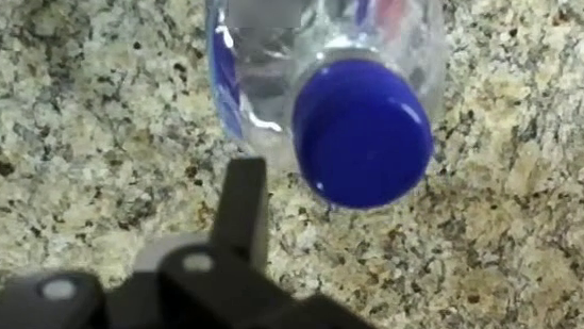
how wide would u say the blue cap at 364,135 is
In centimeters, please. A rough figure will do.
3 cm
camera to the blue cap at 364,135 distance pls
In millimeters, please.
164 mm
